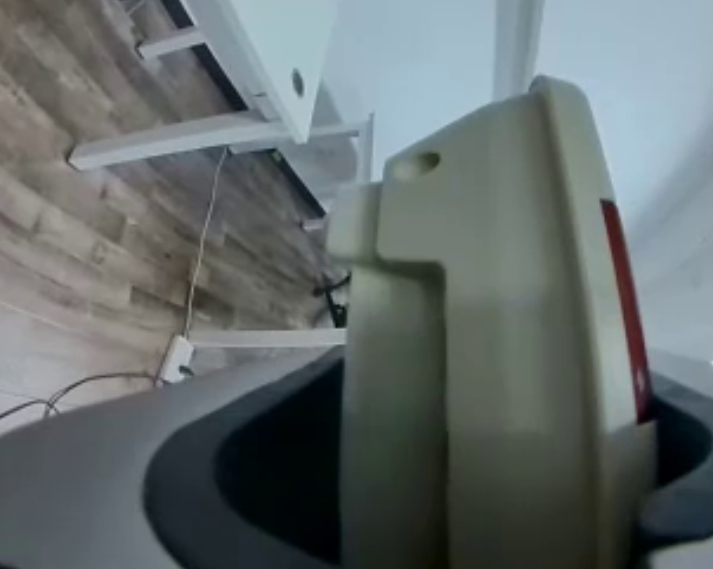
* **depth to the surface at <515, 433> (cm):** 7.1
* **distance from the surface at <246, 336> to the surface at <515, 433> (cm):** 111.6
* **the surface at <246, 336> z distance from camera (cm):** 112.2
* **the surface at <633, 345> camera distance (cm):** 6.2
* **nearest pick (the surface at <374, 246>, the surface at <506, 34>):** surface at <374, 246>
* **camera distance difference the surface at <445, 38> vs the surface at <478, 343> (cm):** 77.8
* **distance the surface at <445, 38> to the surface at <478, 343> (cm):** 108.2
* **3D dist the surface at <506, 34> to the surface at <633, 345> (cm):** 111.6
